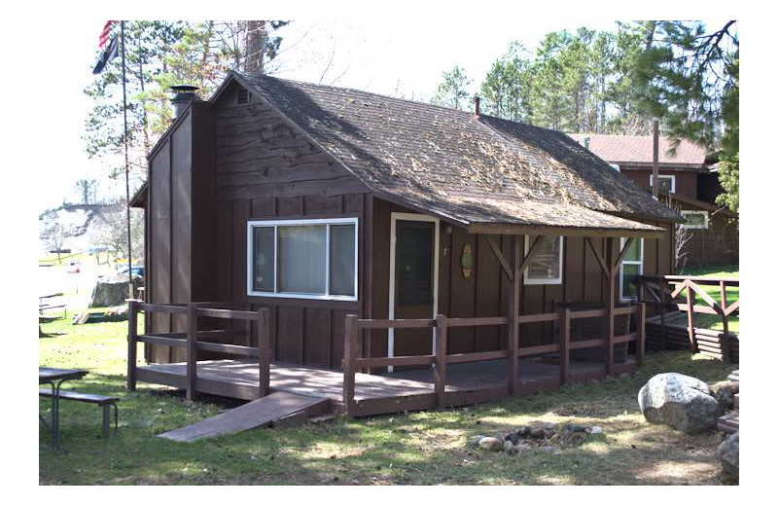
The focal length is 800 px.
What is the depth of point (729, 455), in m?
6.215
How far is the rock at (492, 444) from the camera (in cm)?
752.0
